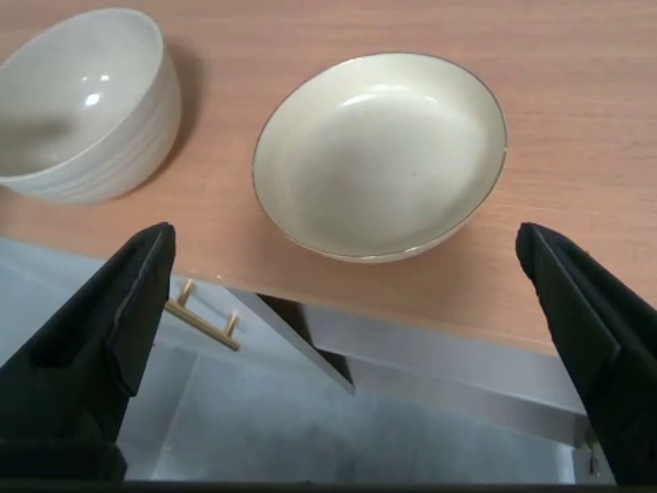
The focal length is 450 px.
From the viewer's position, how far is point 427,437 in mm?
905

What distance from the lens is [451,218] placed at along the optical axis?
25.8 cm

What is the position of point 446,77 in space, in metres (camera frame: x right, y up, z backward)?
(0.074, 0.106, -0.282)

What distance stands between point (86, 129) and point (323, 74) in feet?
0.633

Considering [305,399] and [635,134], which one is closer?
[635,134]

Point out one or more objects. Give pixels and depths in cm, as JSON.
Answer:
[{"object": "shallow cream bowl", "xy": [381, 155], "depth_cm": 29.7}]

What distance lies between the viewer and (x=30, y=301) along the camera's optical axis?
0.664 metres

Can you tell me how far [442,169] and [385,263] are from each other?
74 millimetres

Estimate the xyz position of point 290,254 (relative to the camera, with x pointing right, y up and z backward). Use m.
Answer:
(-0.023, -0.005, -0.276)

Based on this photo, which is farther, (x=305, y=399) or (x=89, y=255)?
(x=305, y=399)

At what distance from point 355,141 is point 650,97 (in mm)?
183

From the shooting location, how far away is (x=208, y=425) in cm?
103.1

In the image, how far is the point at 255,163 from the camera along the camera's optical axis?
0.286 metres

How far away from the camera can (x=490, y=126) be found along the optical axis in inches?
10.65

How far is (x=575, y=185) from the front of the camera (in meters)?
0.260

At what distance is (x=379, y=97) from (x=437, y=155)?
5.8cm

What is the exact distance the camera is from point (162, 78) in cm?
27.7

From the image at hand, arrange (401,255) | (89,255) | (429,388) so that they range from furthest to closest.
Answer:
(429,388) → (89,255) → (401,255)
